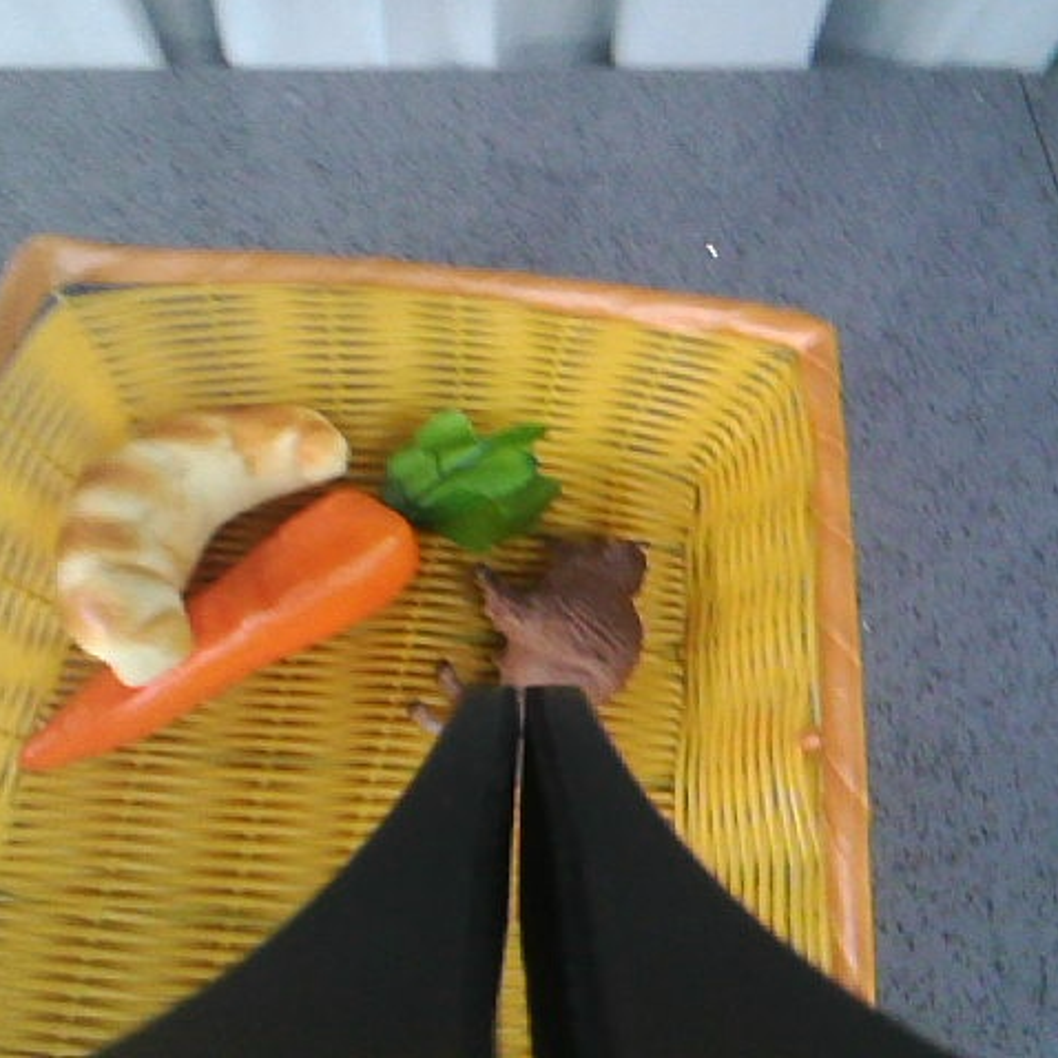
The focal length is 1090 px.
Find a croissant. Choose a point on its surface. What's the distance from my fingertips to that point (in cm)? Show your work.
Where the fingertips would meet: pixel (547, 800), depth ~ 11.7 cm
Croissant: pixel (144, 510), depth ~ 34.6 cm
Forward = object depth - fingertip depth = 34.6 - 11.7 = 22.9 cm
Right of the fingertips ~ -12.2 cm
Down from the fingertips ~ -2.9 cm
Distance = sqrt(forward**2 + right**2 + down**2) = sqrt(22.9**2 + (-12.2)**2 + (-2.9)**2) = 26.1 cm
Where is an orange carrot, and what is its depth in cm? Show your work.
Location: (341, 558)
Edges: (21, 763), (403, 519)
Span in pixels = sqrt((403 - 21)**2 + (763 - 519)**2) = 453 px
Actual span ~ 14.2 cm
Depth = focal length * actual span / span in pixels = 1090 * 14.2 / 453 = 34.2 cm
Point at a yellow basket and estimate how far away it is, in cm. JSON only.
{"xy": [7, 913], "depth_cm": 33.6}
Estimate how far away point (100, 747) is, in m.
0.349
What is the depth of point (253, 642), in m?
0.350
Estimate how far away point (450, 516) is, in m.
0.380
